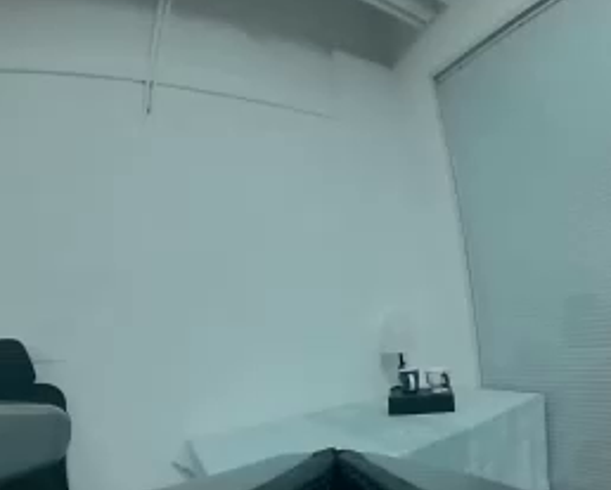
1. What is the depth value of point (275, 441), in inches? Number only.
41.7
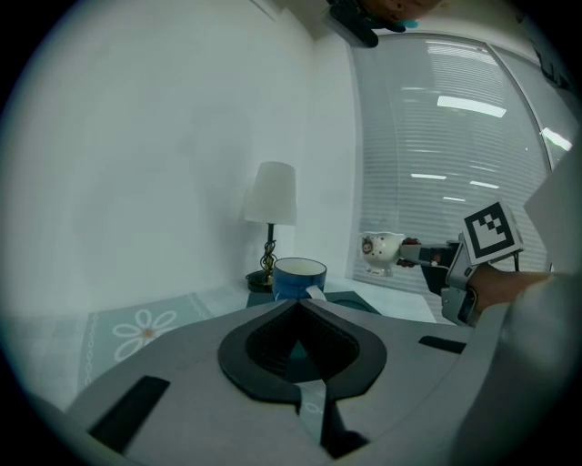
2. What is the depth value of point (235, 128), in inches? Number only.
13.8
